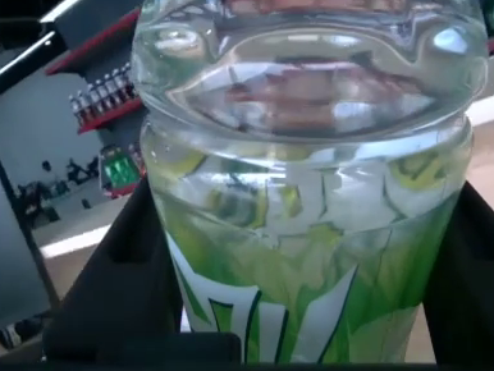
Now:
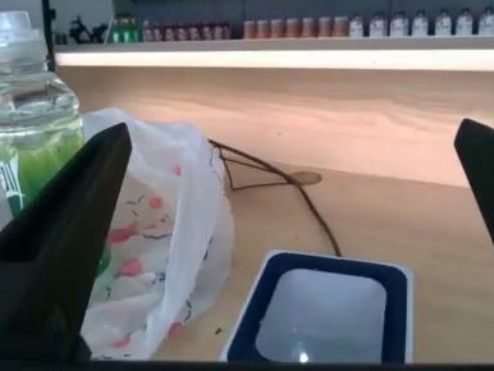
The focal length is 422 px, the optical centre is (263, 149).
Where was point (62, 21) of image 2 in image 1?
[57, 168]
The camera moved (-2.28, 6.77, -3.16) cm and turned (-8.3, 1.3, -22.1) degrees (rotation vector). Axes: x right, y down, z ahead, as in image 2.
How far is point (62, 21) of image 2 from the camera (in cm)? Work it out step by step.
In image 1: (57, 168)
Lens distortion: small
Corrected for the turn = (57, 168) rotated by (8.3, -1.3, 22.1) degrees = (62, 25)
Disparity in y = 25 - 21 = 4 px, too small to triangulate
Depth by eye ≈ 362.1 cm
